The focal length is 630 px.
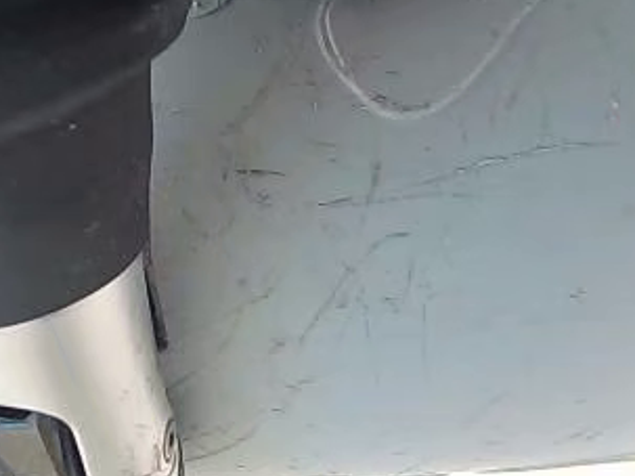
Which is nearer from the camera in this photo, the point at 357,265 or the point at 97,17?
the point at 97,17

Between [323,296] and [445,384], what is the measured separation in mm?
21

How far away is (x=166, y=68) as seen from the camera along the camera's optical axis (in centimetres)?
8.0

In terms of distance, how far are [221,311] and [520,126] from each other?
45 millimetres

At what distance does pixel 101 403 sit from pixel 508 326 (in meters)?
0.053

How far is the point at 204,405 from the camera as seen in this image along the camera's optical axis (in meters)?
0.086

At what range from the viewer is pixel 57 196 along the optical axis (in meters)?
0.056

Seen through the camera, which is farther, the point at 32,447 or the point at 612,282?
the point at 612,282

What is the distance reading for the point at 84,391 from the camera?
70 mm

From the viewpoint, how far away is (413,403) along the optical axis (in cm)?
9.1

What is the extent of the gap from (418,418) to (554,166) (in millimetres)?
38

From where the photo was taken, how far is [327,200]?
82 millimetres

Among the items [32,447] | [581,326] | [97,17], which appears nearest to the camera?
[97,17]

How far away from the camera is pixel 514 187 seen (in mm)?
87

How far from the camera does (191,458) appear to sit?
8.9cm

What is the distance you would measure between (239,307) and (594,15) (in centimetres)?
6.1

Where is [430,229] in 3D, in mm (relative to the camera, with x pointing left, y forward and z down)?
(-14, 85, -1)

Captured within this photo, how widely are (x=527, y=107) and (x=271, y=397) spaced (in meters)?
0.050

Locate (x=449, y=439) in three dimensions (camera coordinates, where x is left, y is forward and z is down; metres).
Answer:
(-0.017, 0.094, 0.027)

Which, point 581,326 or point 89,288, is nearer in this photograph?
point 89,288

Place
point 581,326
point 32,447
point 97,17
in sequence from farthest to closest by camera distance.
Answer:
point 581,326 > point 32,447 > point 97,17

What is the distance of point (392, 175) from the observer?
0.273ft

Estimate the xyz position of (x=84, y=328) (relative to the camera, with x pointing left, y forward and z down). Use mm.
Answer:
(25, 67, 10)
